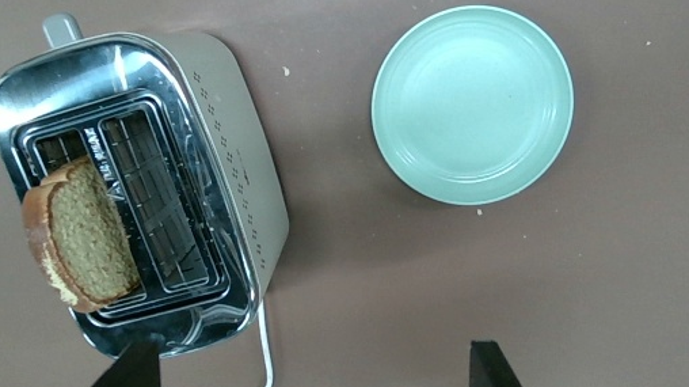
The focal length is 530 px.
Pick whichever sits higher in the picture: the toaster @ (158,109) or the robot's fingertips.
the toaster @ (158,109)
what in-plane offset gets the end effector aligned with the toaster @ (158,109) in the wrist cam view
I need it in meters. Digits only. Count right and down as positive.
(-0.125, -0.074)
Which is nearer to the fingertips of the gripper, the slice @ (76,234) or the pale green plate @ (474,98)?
slice
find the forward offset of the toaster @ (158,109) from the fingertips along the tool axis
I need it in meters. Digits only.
0.210
